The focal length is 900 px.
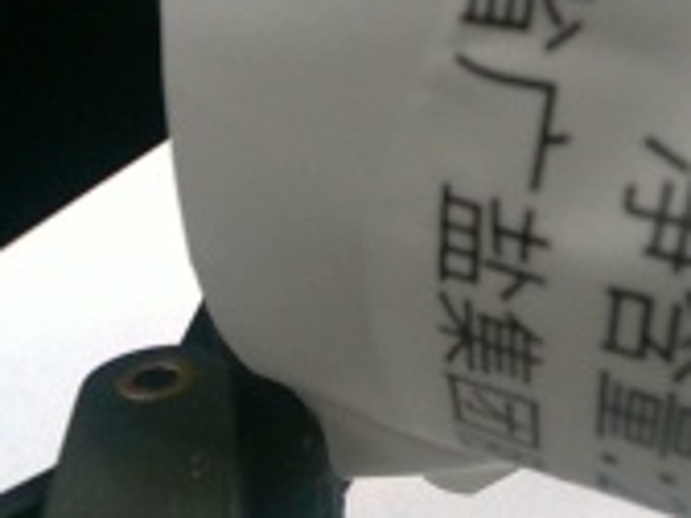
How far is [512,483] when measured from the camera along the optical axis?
253mm

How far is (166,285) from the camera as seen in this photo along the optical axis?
38.6 cm

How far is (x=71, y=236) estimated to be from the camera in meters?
0.446

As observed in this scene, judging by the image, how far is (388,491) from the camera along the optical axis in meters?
0.263

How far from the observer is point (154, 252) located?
1.356 ft

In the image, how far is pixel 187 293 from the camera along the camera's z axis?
378mm
